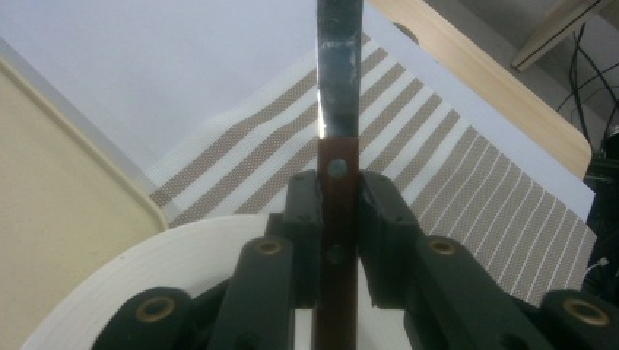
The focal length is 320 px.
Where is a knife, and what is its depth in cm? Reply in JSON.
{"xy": [337, 190], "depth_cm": 8.9}
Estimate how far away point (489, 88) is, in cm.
35.0
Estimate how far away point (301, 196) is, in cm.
8.3
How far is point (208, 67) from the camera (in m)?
0.252
